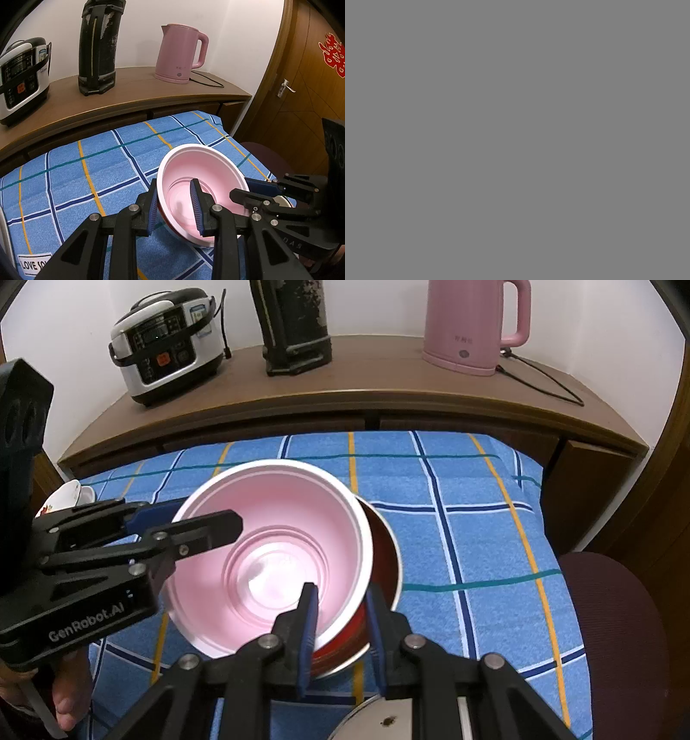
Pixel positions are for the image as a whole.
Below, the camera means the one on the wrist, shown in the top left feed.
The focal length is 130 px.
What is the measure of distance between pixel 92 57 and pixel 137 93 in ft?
0.505

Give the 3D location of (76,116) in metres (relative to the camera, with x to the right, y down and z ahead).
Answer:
(-0.193, -0.061, 0.205)

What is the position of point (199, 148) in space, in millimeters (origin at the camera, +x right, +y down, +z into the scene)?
(31, 2, 156)

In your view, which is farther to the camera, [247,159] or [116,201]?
[247,159]

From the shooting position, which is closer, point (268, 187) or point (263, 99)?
point (268, 187)

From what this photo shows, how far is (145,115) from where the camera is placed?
1.074 feet

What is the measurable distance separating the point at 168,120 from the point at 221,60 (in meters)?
0.787

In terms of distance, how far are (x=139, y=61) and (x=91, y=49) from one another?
0.435m

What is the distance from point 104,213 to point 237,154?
0.297m

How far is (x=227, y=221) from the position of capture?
0.063 metres

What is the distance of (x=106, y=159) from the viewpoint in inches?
7.96

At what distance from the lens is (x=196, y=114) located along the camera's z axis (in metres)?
0.385

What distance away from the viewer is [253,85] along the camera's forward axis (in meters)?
0.652

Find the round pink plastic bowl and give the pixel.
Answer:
(204,188)

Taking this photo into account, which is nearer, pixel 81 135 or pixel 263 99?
pixel 81 135

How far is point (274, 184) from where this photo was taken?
119 mm

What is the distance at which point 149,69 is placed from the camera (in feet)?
1.793

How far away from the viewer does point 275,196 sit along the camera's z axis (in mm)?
113
